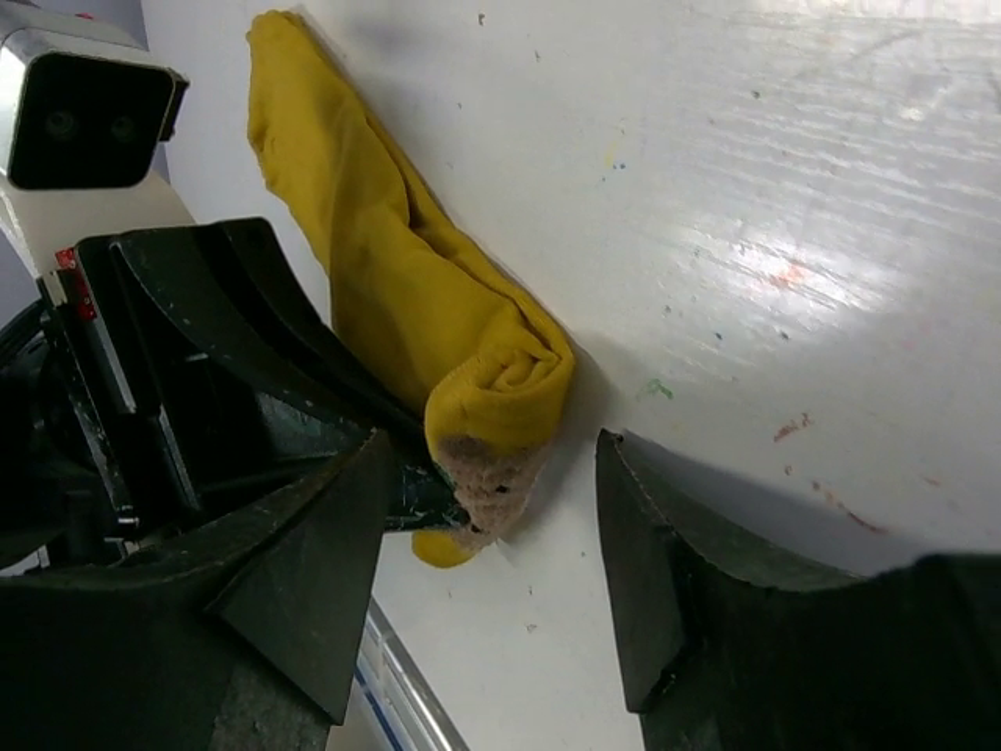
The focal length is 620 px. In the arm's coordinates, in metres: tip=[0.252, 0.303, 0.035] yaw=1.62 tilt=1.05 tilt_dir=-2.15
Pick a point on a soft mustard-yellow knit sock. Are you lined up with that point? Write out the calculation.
Soft mustard-yellow knit sock: at (460, 343)
Spot straight below the gripper: (517, 440)
Offset right in the picture: about -0.033 m
Offset up in the picture: about 0.017 m
Picture right, in the arm's axes = (cos(yaw), sin(yaw)) = (cos(1.62), sin(1.62)) = (-0.049, 0.999)
Picture up, in the arm's axes = (-sin(yaw), cos(yaw)) = (-0.999, -0.049)
Move = offset right * picture right + offset up * picture up = -0.033 * (-0.049, 0.999) + 0.017 * (-0.999, -0.049) = (-0.015, -0.034) m
New position = tip + move = (0.252, 0.303) + (-0.015, -0.034) = (0.237, 0.269) m
Distance to move = sqrt((-0.015)^2 + (-0.034)^2) = 0.037 m
Lined up (within 0.02 m)? 0.037 >= 0.02, so no
